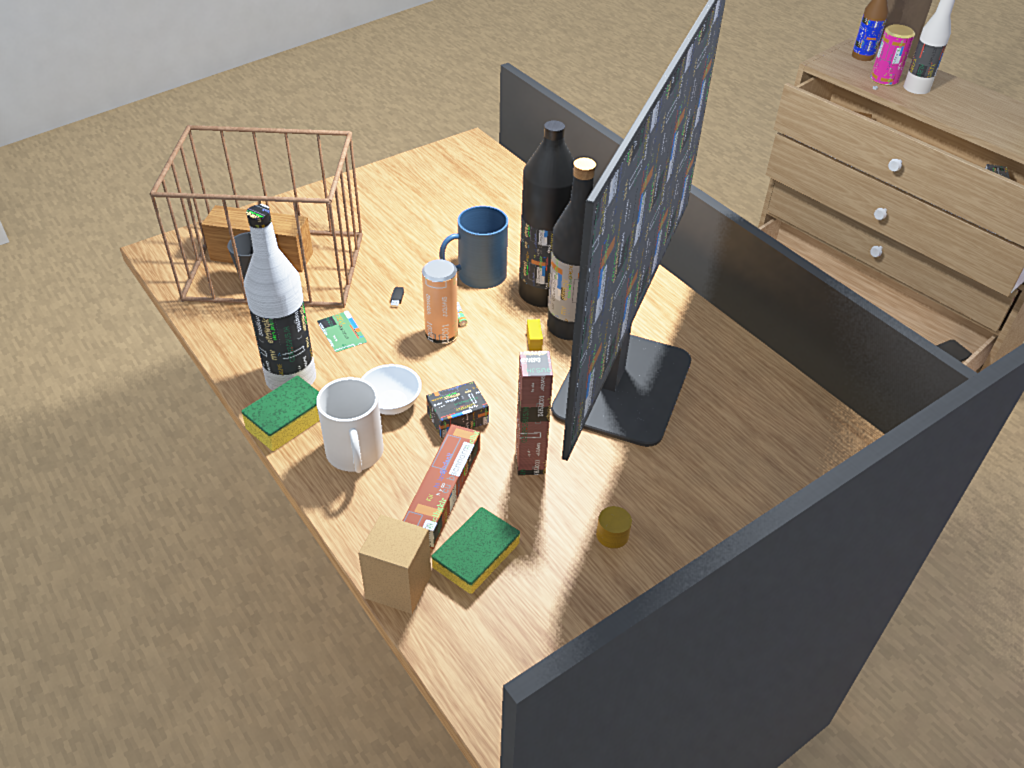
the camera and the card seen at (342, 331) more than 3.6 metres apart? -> no
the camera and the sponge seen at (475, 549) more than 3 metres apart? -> no
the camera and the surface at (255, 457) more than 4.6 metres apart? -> no
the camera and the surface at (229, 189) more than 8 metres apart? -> no
